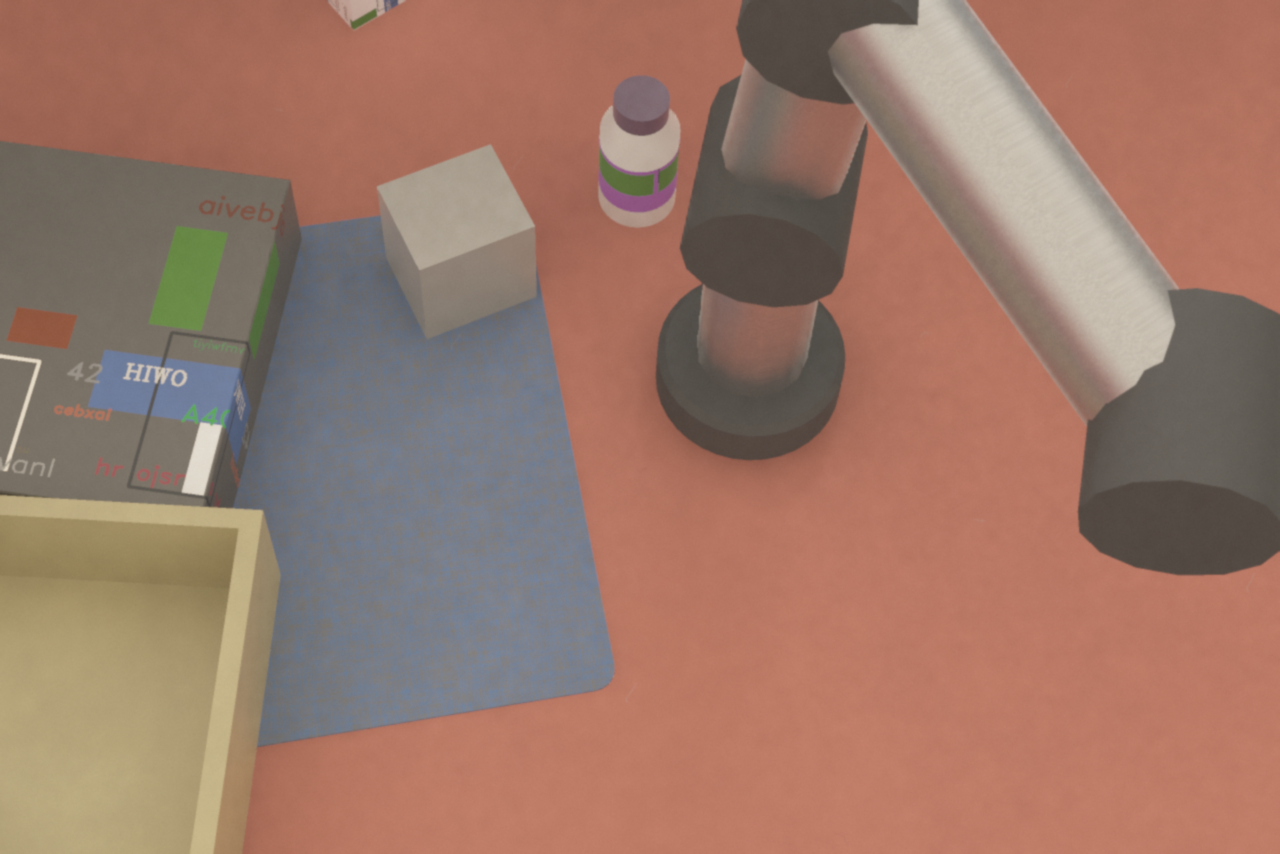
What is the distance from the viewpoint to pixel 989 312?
121.8cm

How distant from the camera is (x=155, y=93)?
1.272 metres

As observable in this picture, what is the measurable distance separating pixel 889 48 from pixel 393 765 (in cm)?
44.6

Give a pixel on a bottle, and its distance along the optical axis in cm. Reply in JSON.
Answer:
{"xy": [638, 153], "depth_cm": 118.0}

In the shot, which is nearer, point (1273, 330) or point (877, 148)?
point (1273, 330)

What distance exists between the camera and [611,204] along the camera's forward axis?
1228mm

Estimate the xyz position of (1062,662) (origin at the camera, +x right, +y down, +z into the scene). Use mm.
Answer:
(214, 119, 1121)

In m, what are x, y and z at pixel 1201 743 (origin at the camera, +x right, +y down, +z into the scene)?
(0.280, 0.158, 1.102)

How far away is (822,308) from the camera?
3.859 ft

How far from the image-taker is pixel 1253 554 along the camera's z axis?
0.822 metres

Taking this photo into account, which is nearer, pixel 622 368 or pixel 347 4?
pixel 622 368

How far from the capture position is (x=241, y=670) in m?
1.029

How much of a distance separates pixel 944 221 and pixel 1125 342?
0.089 m

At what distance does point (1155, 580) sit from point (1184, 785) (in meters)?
0.111

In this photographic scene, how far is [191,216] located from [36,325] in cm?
9.9

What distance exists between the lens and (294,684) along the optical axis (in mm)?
1102

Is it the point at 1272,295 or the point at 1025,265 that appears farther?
the point at 1272,295

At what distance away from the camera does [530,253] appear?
3.846 ft
